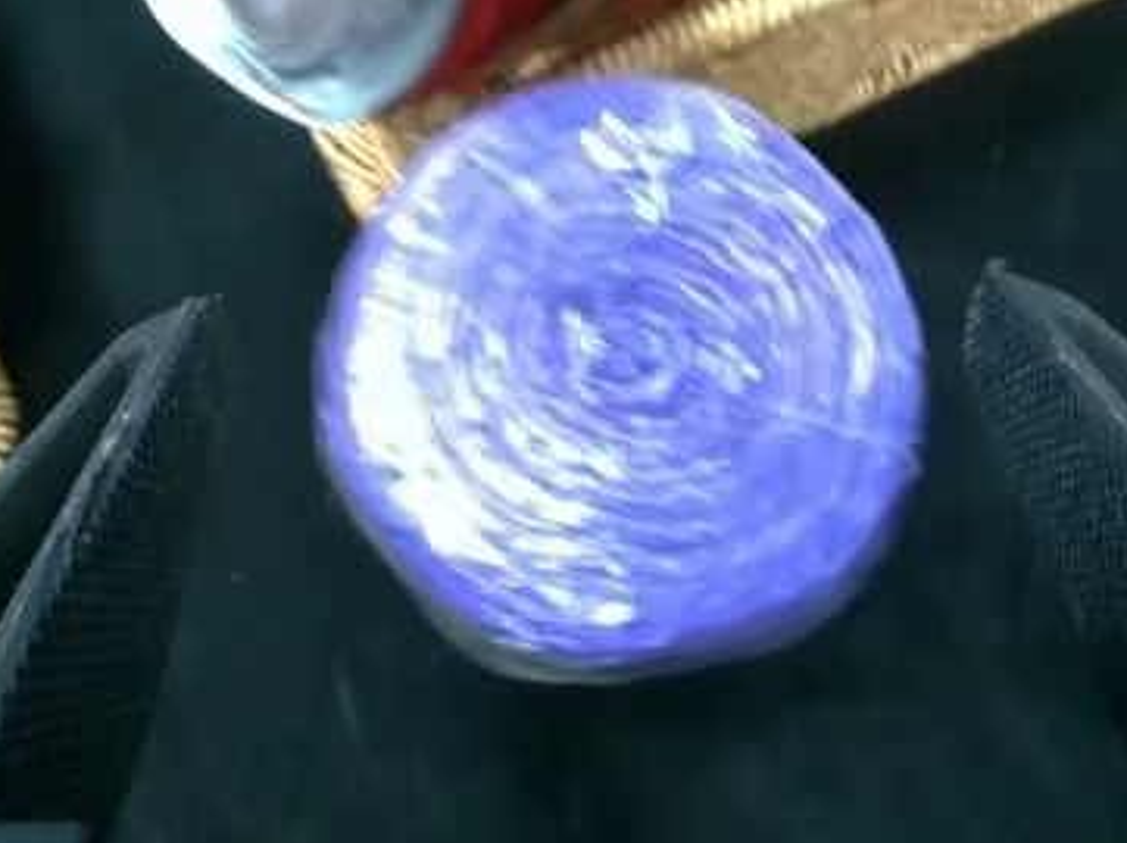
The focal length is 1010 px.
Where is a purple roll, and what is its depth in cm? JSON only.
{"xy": [625, 354], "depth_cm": 10.2}
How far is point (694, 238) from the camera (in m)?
0.107
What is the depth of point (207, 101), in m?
0.233
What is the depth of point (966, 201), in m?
0.239
